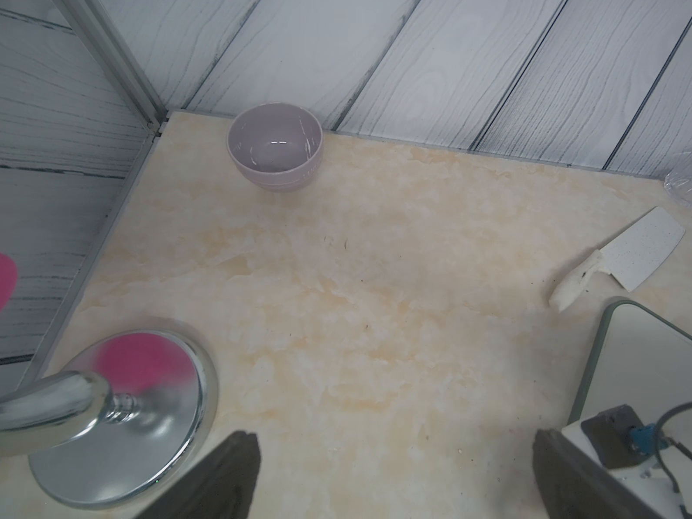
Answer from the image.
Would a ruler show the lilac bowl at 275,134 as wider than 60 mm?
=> Yes.
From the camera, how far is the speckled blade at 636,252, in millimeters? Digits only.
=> 430
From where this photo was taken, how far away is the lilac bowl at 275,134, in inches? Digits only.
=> 15.8
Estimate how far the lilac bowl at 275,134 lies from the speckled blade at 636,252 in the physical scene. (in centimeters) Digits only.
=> 54.1
